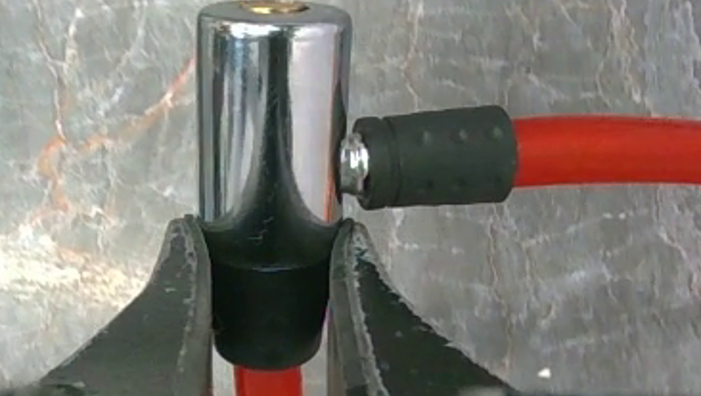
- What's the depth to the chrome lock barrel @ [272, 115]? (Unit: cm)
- roughly 12.1 cm
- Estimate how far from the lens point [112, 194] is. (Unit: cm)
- roughly 27.8 cm
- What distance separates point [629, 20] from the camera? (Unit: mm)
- roughly 282 mm
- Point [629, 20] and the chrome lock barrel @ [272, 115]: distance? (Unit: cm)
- roughly 19.8 cm
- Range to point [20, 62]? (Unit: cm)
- roughly 27.8 cm
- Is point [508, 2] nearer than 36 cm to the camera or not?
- yes
